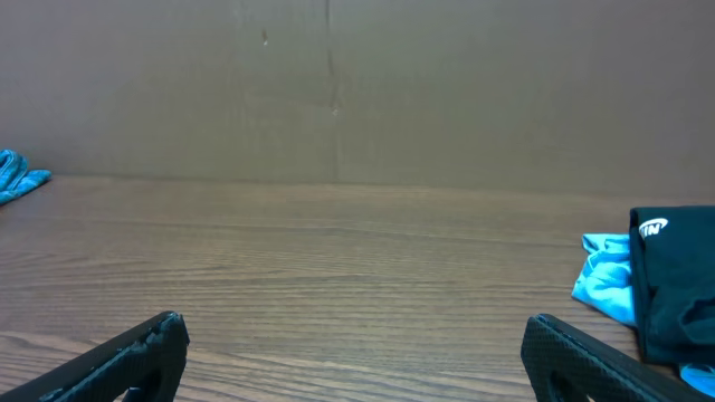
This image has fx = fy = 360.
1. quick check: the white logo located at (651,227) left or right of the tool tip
Right.
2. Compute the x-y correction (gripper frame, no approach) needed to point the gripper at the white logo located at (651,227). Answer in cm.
Right: 29.0 cm / down: 9.9 cm.
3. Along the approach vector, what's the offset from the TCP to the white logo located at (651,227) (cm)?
About 23.9 cm.
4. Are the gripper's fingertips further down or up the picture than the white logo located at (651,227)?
Down.
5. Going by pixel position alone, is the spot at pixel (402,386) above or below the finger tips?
Below.
